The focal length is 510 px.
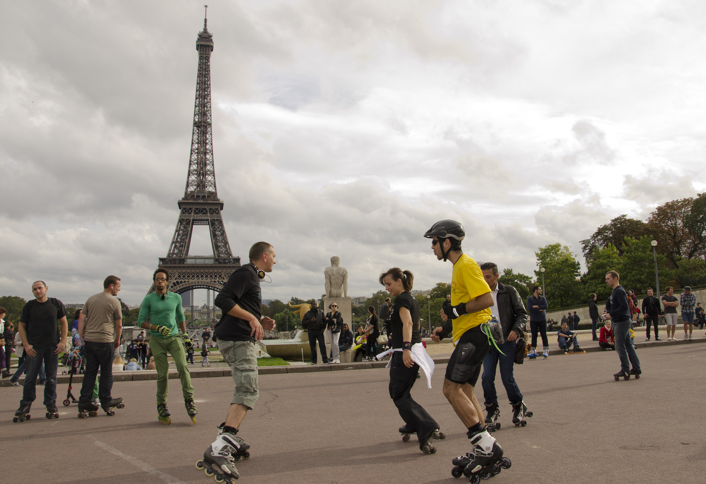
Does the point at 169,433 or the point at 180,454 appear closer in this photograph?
the point at 180,454

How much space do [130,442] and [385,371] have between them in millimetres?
7564

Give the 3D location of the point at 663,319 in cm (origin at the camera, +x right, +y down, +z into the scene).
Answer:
(1965, 494, 3228)

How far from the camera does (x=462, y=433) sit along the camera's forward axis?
5203mm

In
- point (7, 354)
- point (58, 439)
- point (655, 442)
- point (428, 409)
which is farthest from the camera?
point (7, 354)

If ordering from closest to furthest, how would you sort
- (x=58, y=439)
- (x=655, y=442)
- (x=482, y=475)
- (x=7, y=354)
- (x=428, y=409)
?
1. (x=482, y=475)
2. (x=655, y=442)
3. (x=58, y=439)
4. (x=428, y=409)
5. (x=7, y=354)

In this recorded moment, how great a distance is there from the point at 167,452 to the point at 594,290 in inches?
2220

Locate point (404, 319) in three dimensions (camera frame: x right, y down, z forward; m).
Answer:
(0.47, 0.71, 4.68)

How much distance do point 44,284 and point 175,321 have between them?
7.05ft

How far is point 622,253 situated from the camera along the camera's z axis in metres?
57.9

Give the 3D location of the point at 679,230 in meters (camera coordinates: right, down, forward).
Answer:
(35.90, -1.21, 55.94)

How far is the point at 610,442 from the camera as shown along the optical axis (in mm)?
4531

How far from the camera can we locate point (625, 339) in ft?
27.6

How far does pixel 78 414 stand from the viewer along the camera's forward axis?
268 inches

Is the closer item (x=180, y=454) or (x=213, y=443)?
(x=213, y=443)

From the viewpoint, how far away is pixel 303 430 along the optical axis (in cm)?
559

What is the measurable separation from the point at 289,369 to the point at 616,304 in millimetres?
7487

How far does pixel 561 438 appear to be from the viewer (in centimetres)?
479

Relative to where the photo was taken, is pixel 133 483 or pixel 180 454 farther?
pixel 180 454

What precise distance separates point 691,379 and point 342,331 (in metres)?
9.04

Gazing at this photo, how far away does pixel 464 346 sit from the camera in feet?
12.9

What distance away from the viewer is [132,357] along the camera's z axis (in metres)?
20.0

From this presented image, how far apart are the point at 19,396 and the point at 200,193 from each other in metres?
62.7
